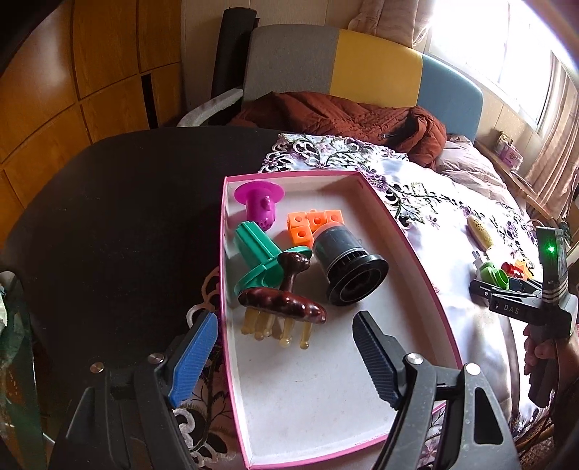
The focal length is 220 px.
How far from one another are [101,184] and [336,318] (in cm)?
45.4

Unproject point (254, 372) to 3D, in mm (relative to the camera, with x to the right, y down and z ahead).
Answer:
(-23, 94, 154)

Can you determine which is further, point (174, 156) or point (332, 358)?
point (174, 156)

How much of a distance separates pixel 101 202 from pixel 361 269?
0.395 metres

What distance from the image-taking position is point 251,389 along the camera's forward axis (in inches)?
5.74

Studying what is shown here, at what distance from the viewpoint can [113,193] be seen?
0.287m

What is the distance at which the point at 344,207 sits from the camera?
0.279 meters

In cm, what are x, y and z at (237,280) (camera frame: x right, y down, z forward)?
(-4.4, 2.6, 20.4)

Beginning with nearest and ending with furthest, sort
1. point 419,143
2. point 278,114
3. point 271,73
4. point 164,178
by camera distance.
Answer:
point 164,178 < point 419,143 < point 278,114 < point 271,73

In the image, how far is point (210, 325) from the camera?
0.344 ft

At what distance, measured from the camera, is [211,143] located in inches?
15.09

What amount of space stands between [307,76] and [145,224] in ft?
2.833

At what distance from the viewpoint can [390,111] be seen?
0.612 meters

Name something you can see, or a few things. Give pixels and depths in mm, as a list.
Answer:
- pink-rimmed box (395, 259): 229 mm

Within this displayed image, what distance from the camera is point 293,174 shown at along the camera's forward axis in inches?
10.83

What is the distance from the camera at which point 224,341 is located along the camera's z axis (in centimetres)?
14.2

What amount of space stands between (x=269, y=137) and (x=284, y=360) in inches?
15.67

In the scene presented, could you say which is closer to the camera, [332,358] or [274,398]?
[274,398]
